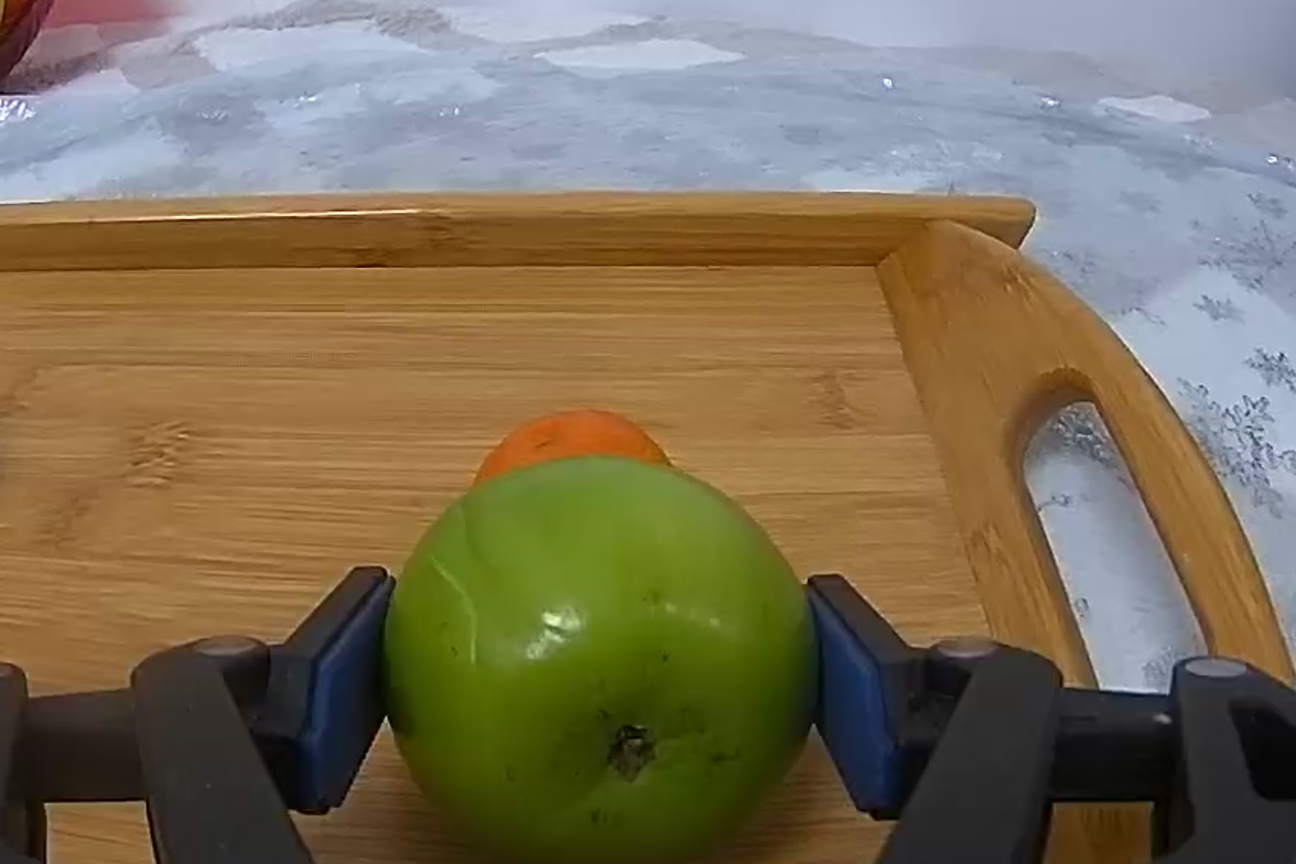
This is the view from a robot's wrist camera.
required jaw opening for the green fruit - 4.8 centimetres
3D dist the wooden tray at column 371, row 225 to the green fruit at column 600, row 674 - 20.2 centimetres
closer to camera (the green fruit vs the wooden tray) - The green fruit
